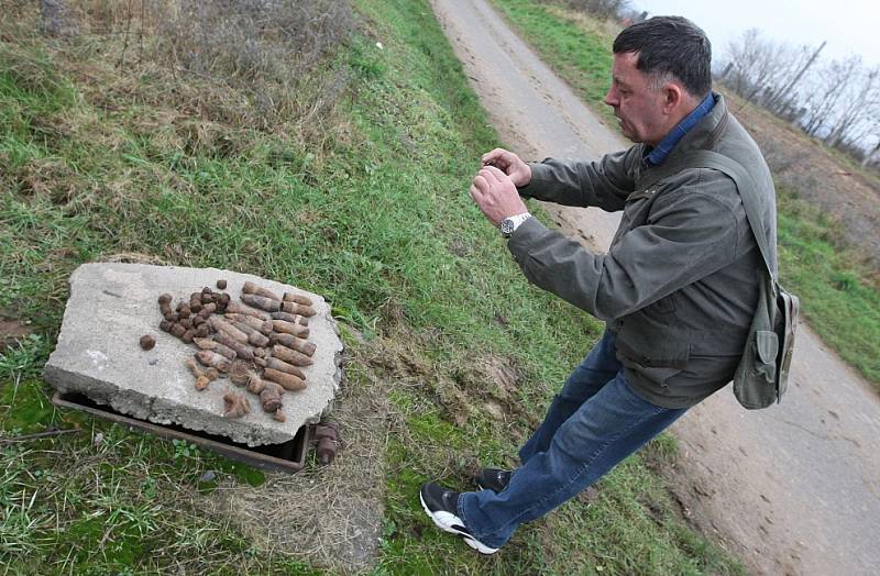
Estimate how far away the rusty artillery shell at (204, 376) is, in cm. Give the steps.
Edges: (186, 360), (210, 384)
Real size ≈ 14.9 cm
Size in the image = √((210 - 186)² + (384 - 360)²) = 34 px
Focal length ≈ 560 px
Distance from the camera = focal length · real size / size in the image = 560 · 14.9 / 34 = 245.4 cm
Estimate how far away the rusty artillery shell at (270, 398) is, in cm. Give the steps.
Edges: (270, 382), (270, 413)
Real size ≈ 14.1 cm
Size in the image = 413 - 382 = 31 px
Distance from the camera = focal length · real size / size in the image = 560 · 14.1 / 31 = 254.7 cm
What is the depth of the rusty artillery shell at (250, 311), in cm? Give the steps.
Edges: (225, 309), (269, 317)
Real size ≈ 23.7 cm
Size in the image = √((269 - 225)² + (317 - 309)²) = 45 px
Distance from the camera = focal length · real size / size in the image = 560 · 23.7 / 45 = 294.9 cm
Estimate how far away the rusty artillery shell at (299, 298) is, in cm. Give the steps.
Edges: (282, 296), (312, 302)
Real size ≈ 17.3 cm
Size in the image = √((312 - 282)² + (302 - 296)²) = 31 px
Distance from the camera = focal length · real size / size in the image = 560 · 17.3 / 31 = 312.5 cm
